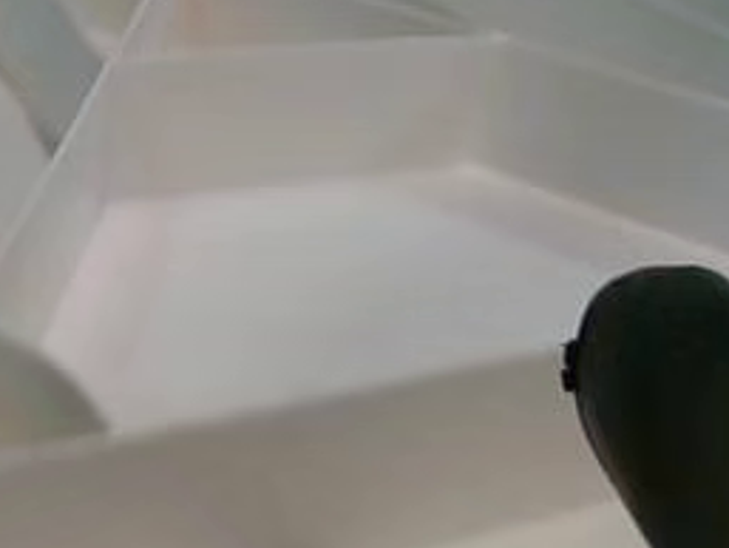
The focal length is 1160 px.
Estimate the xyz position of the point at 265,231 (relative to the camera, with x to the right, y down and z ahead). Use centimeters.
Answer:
(-2.1, -0.9, 24.3)

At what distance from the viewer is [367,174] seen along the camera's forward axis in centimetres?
27.4

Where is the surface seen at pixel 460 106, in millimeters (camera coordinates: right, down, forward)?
(22, -40, 282)

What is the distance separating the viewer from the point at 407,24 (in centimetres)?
30.0

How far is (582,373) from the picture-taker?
10.9 centimetres

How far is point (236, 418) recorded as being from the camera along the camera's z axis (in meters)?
0.13

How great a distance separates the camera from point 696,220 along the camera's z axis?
0.27 meters

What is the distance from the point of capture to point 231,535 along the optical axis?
0.14 m

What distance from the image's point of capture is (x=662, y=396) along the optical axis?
0.317 ft

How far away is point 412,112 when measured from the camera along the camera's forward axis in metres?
0.28

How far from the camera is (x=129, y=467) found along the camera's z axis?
0.411ft

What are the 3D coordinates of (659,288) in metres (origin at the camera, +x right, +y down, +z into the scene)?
(0.025, 0.001, 0.104)
